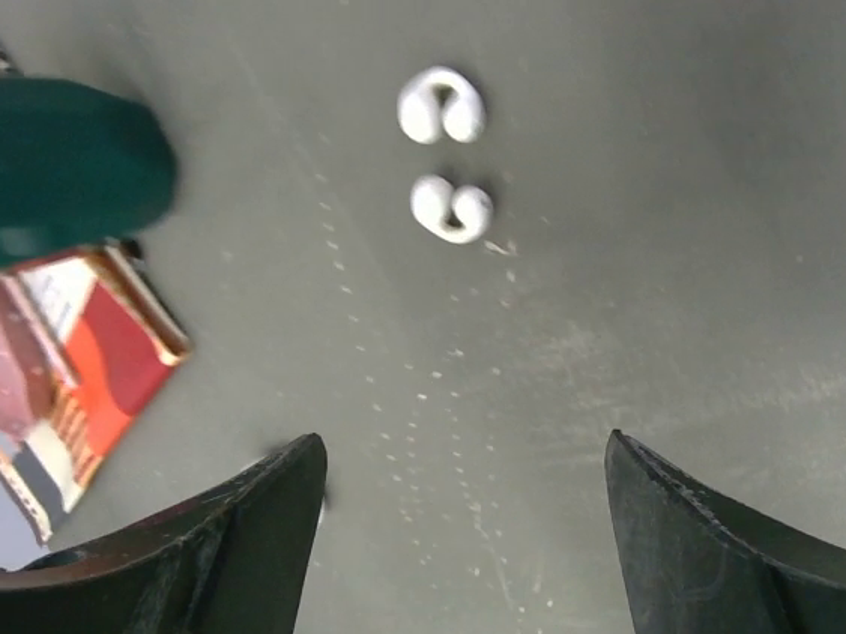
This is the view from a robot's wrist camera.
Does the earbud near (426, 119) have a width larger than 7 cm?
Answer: nope
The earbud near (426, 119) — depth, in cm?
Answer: 19.7 cm
